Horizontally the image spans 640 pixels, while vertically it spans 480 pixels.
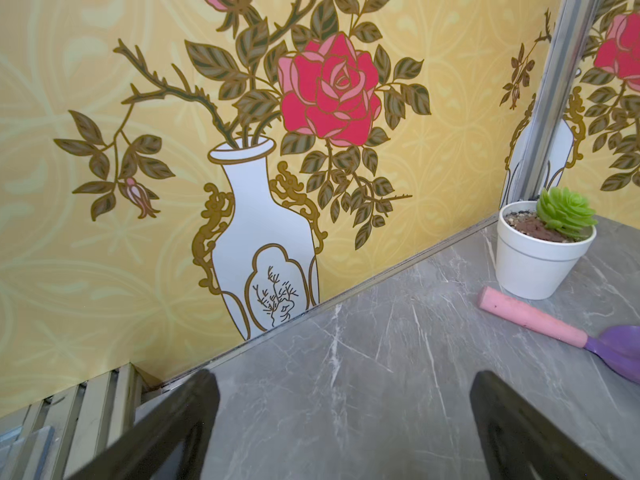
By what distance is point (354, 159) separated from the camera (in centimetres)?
33.7

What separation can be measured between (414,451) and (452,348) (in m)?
0.107

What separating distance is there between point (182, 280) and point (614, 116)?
0.675m

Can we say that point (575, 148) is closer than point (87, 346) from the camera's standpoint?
No

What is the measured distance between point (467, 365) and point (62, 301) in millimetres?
392

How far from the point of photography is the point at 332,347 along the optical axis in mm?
308

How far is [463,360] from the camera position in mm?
273

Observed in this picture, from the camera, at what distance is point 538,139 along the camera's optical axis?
0.475 metres

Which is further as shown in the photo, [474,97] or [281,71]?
[474,97]

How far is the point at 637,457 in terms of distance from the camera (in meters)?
0.192

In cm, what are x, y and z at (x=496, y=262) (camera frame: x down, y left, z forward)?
(2.8, -23.9, 34.4)

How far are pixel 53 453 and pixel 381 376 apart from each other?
11.89 inches

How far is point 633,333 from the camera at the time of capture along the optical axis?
25.0 cm

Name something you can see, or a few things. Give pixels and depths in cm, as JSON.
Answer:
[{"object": "pink handle", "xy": [535, 319], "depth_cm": 26.9}, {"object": "small potted succulent", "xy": [542, 245], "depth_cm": 26.5}]

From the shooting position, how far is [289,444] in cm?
24.0

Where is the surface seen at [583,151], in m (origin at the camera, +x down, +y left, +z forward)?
(-0.151, -0.477, 0.444)

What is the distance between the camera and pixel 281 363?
11.92 inches

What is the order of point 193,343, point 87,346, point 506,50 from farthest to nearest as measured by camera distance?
point 506,50 > point 193,343 > point 87,346
